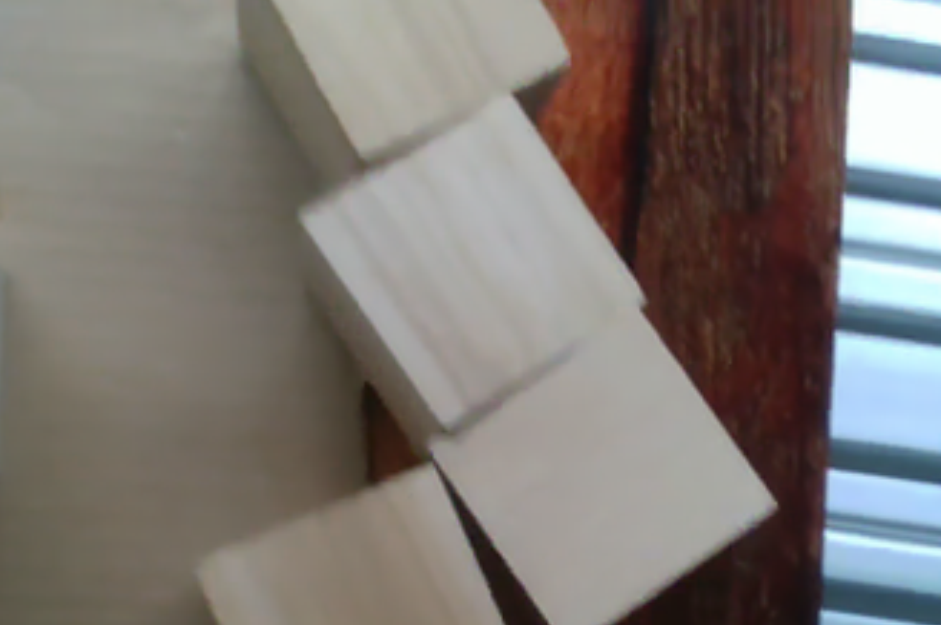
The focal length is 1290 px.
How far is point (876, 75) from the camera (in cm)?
37.5
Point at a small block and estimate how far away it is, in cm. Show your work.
Position in the image: (601, 474)
Edge pixels: (500, 550), (708, 406)
Size in pixels = sqrt((708 - 500)^2 + (550 - 406)^2) = 253 px
Physical size: about 5.9 cm
Depth = focal length * physical size / size in pixels = 1290 * 5.9 / 253 = 30.1 cm
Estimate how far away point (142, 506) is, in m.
0.345
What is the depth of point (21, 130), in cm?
35.0
